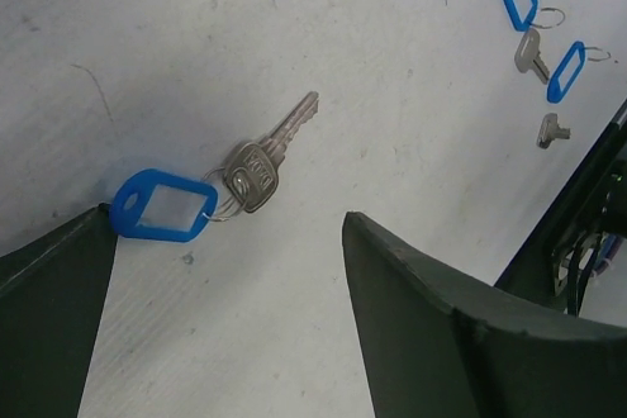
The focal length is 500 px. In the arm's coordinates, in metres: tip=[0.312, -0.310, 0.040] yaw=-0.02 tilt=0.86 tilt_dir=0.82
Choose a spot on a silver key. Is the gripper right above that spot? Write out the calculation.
Silver key: pixel (252, 164)
Where the gripper would land: (184, 196)
Error right in the image ≈ 0.029 m
Error up in the image ≈ 0.007 m
Image right, in the arm's axes = (cos(yaw), sin(yaw)) = (cos(-0.02), sin(-0.02)) = (1.000, -0.020)
Image up, in the arm's axes = (-sin(yaw), cos(yaw)) = (0.020, 1.000)
Move = error right * image right + error up * image up = 0.029 * (1.000, -0.020) + 0.007 * (0.020, 1.000) = (0.029, 0.006) m
New position = tip + move = (0.312, -0.310) + (0.029, 0.006) = (0.341, -0.304) m
Length of the move = sqrt(0.029^2 + 0.006^2) = 0.030 m
Lined up (within 0.02 m)? 0.030 >= 0.02, so no
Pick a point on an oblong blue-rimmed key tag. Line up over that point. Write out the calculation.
Oblong blue-rimmed key tag: pixel (128, 207)
Where the gripper would land: (184, 196)
Error right in the image ≈ -0.020 m
Error up in the image ≈ 0.001 m
Image right, in the arm's axes = (cos(yaw), sin(yaw)) = (cos(-0.02), sin(-0.02)) = (1.000, -0.020)
Image up, in the arm's axes = (-sin(yaw), cos(yaw)) = (0.020, 1.000)
Move = error right * image right + error up * image up = -0.020 * (1.000, -0.020) + 0.001 * (0.020, 1.000) = (-0.020, 0.001) m
New position = tip + move = (0.312, -0.310) + (-0.020, 0.001) = (0.292, -0.309) m
Length of the move = sqrt((-0.020)^2 + 0.001^2) = 0.02002 m
Lined up to begin with (within 0.02 m)? 0.02002 >= 0.02, so no
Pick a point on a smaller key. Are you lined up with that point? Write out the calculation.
Smaller key: pixel (528, 56)
Where the gripper would land: (184, 196)
Error right in the image ≈ 0.235 m
Error up in the image ≈ 0.037 m
Image right, in the arm's axes = (cos(yaw), sin(yaw)) = (cos(-0.02), sin(-0.02)) = (1.000, -0.020)
Image up, in the arm's axes = (-sin(yaw), cos(yaw)) = (0.020, 1.000)
Move = error right * image right + error up * image up = 0.235 * (1.000, -0.020) + 0.037 * (0.020, 1.000) = (0.236, 0.032) m
New position = tip + move = (0.312, -0.310) + (0.236, 0.032) = (0.548, -0.278) m
Length of the move = sqrt(0.236^2 + 0.032^2) = 0.238 m
Lined up (within 0.02 m)? 0.238 >= 0.02, so no
